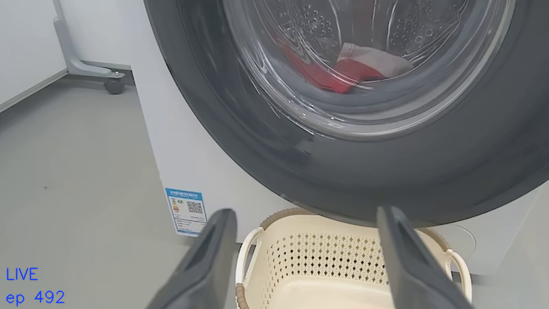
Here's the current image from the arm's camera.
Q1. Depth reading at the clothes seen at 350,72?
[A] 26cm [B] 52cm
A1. B

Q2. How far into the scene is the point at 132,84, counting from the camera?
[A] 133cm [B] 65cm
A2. A

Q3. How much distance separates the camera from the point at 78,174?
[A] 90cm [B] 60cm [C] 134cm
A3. A

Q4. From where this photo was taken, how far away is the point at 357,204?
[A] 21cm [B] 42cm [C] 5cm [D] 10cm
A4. B

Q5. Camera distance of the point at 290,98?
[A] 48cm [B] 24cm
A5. A

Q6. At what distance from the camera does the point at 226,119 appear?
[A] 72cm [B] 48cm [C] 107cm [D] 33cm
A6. B

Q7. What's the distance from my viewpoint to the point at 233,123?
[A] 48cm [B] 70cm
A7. A

